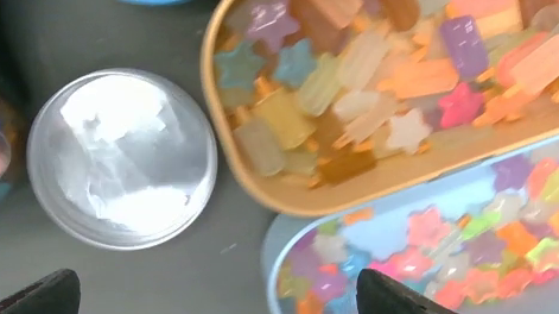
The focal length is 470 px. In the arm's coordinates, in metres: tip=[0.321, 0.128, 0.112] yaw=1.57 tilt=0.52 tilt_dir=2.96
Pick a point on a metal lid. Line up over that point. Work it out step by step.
Metal lid: at (122, 145)
Where the gripper would land: (200, 190)
Error right in the image ≈ -0.037 m
Error up in the image ≈ 0.023 m
Image right, in the arm's axes = (cos(yaw), sin(yaw)) = (cos(1.57), sin(1.57)) = (0.001, 1.000)
Image up, in the arm's axes = (-sin(yaw), cos(yaw)) = (-1.000, 0.001)
Move = error right · image right + error up · image up = -0.037 · (0.001, 1.000) + 0.023 · (-1.000, 0.001) = (-0.023, -0.037) m
Goal = tip + move = (0.321, 0.128) + (-0.023, -0.037) = (0.298, 0.091) m
Length of the move = √((-0.023)² + (-0.037)²) = 0.044 m
Lined up already (within 0.02 m)? 0.044 ≥ 0.02, so no
